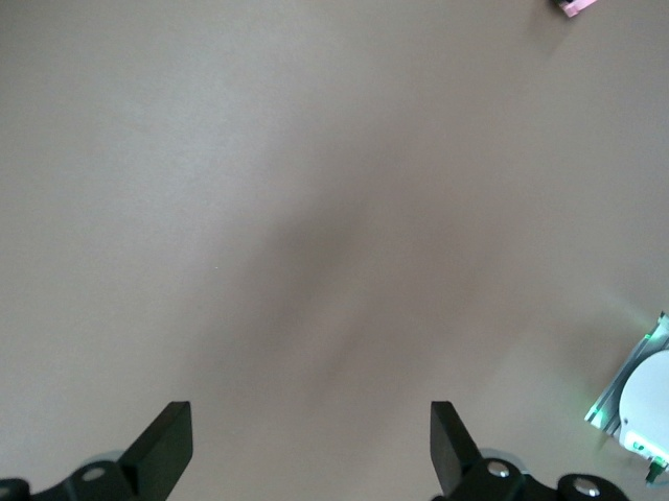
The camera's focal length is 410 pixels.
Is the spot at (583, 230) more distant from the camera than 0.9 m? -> No.
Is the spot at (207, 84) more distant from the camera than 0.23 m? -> Yes.
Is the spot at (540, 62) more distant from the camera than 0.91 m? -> No.
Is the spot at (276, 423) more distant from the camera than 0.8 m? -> No.
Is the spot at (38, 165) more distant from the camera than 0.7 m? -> No.
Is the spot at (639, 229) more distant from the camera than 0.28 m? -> Yes.
